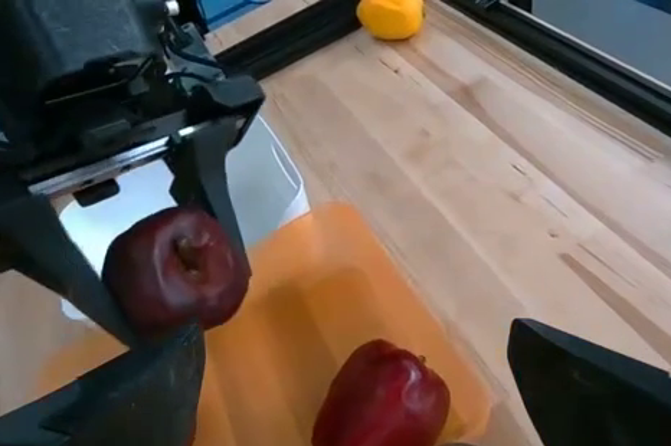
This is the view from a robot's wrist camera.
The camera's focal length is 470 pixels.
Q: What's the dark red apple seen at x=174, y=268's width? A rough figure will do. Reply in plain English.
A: About 5 cm.
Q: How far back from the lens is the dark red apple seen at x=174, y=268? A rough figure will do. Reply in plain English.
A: I'd estimate 20 cm.
